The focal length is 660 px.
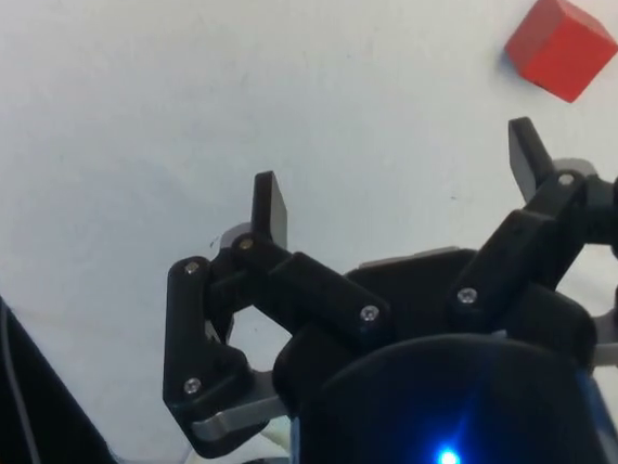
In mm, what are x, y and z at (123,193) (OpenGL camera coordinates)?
(-165, 34, -588)

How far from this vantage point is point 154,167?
57.0cm

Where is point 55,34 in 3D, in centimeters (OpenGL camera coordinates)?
(-18.7, 14.6, -49.7)

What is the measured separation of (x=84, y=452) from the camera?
3.811ft

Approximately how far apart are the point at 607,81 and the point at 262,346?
41.8 centimetres

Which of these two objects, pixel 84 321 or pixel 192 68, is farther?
pixel 84 321

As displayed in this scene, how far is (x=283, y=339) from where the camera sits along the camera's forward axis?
2.308 ft

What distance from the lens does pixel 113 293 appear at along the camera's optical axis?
2.191ft

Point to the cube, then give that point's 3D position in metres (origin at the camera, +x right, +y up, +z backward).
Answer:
(559, 46), at (0.165, 0.122, -0.442)

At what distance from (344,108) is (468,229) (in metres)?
0.171

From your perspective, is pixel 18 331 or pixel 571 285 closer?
pixel 571 285

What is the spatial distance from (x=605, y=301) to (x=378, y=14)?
377 millimetres

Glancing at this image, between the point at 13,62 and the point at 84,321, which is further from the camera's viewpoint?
the point at 84,321

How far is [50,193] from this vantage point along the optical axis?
58.9cm

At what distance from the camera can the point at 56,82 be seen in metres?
0.521

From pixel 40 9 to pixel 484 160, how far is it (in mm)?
363

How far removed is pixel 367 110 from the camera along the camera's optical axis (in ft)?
1.741

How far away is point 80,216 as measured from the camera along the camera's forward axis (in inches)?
23.85
